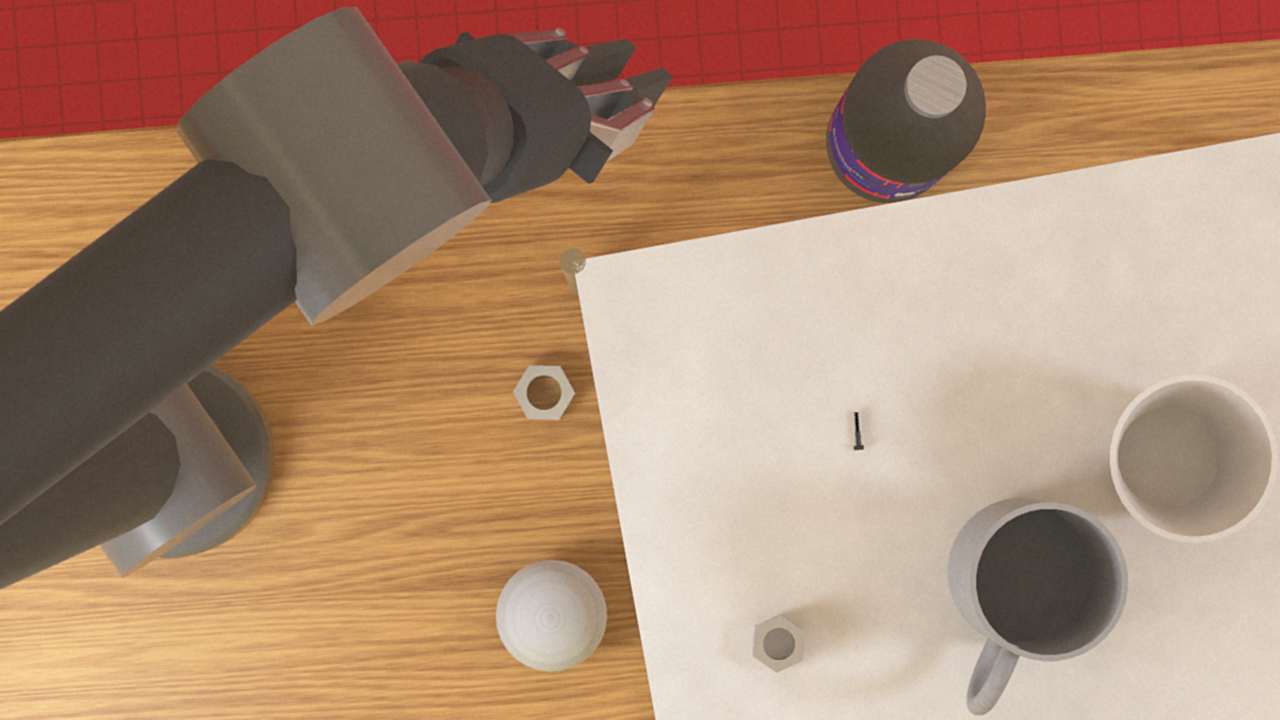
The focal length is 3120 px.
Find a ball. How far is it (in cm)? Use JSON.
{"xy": [551, 615], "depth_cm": 181.0}
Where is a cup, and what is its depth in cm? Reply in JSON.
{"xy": [1193, 458], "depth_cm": 160.6}
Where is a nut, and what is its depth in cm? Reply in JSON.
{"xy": [524, 386], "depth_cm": 186.2}
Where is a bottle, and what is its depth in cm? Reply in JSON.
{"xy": [905, 121], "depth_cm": 164.5}
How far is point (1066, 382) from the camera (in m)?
1.61
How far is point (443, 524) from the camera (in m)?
1.88
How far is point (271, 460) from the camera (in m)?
1.86
